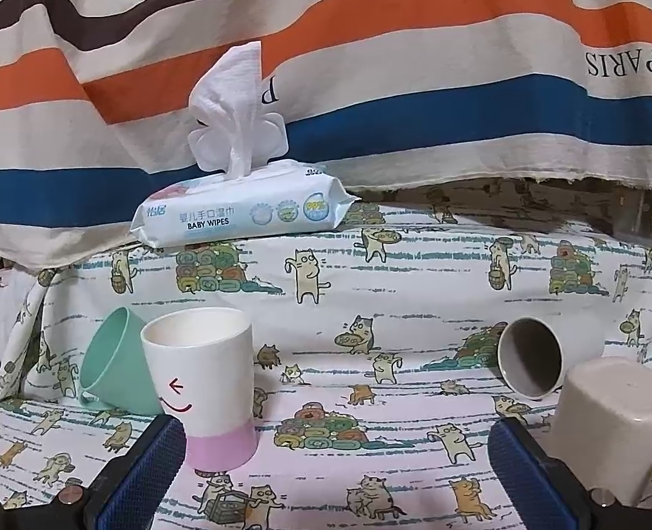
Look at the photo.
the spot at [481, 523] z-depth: 0.161 meters
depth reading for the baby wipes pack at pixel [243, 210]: 0.321 meters
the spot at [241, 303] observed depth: 0.343 meters
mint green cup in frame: true
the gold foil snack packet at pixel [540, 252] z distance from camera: no gold foil snack packet in this image
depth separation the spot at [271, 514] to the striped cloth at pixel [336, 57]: 0.172 meters
